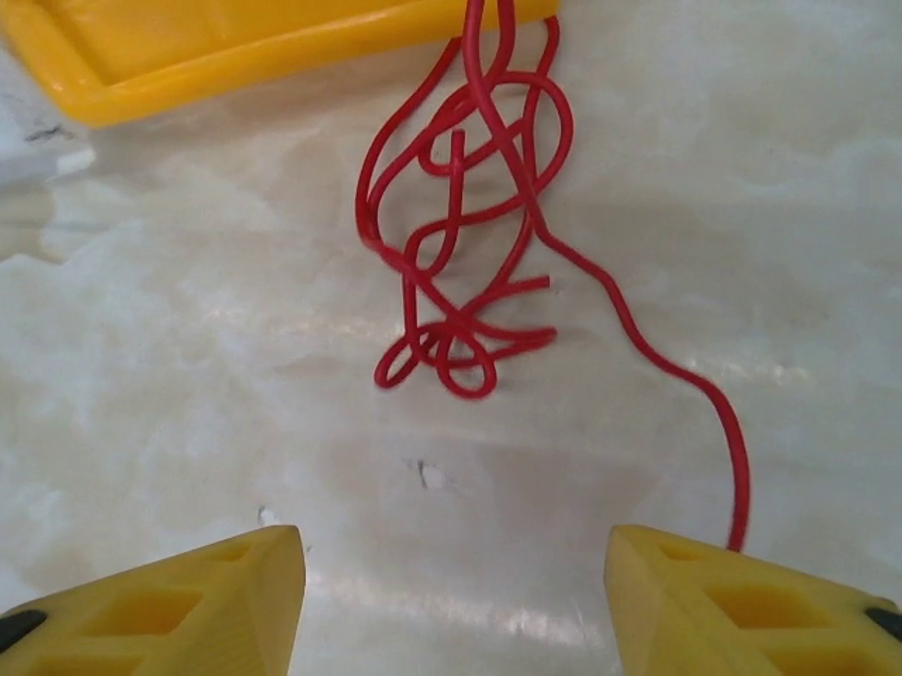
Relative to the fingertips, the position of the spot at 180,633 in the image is lower.
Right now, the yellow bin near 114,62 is 12.8 cm from the gripper tips.
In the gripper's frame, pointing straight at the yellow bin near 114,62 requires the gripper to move up.
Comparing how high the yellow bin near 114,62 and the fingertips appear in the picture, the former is higher.
